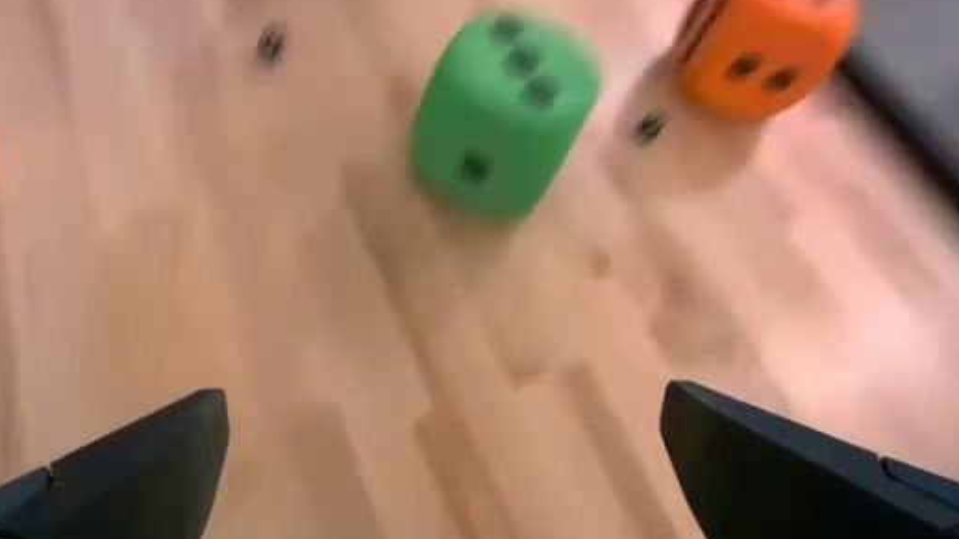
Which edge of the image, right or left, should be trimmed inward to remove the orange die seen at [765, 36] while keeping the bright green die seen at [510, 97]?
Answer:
right
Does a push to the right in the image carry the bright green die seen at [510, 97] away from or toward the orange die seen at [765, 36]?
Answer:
toward
